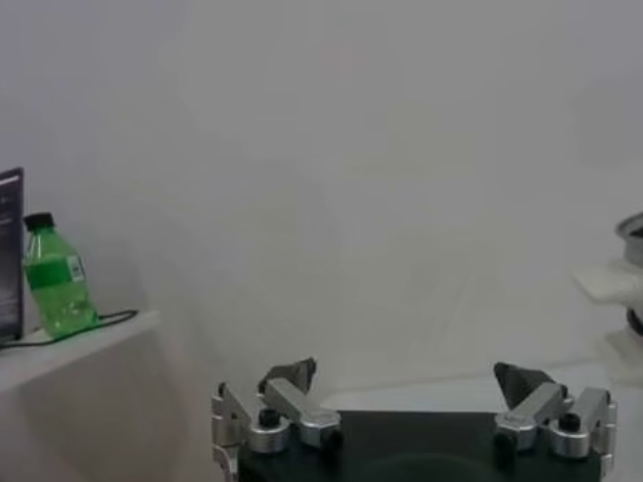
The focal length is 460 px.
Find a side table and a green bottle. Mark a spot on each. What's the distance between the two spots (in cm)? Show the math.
Side table: pixel (40, 360), depth ≈ 49.9 cm
Green bottle: pixel (58, 277), depth ≈ 59.0 cm
Difference in the image plane ≈ 9.9 cm
Depth difference = 59.0 - 49.9 = 9.1 cm
Straight-line distance = √(difference in the image plane² + depth difference²) = √(9.9² + 9.1²) = 13.4 cm
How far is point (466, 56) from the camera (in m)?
0.61
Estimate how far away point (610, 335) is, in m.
0.38
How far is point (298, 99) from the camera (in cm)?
68.3
